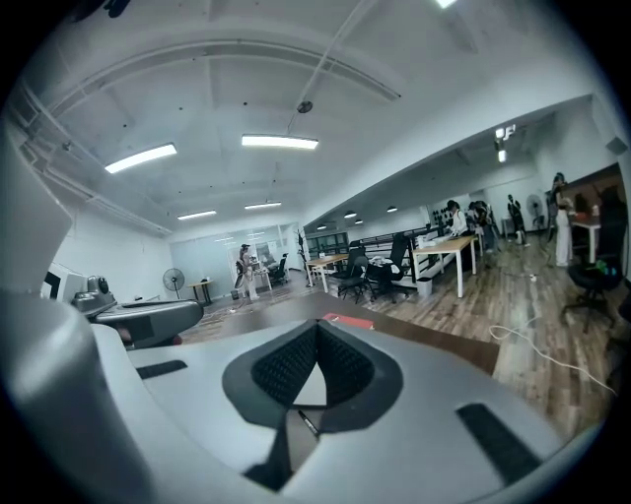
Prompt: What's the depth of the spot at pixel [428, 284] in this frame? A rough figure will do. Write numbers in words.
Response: Six feet

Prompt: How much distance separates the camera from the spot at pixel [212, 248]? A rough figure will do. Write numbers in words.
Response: Fifteen feet

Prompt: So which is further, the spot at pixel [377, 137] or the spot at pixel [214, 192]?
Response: The spot at pixel [214, 192]

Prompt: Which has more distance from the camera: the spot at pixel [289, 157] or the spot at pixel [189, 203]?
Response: The spot at pixel [189, 203]

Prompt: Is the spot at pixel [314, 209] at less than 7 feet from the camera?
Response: No

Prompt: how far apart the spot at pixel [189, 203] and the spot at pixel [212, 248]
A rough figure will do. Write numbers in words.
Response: Six feet

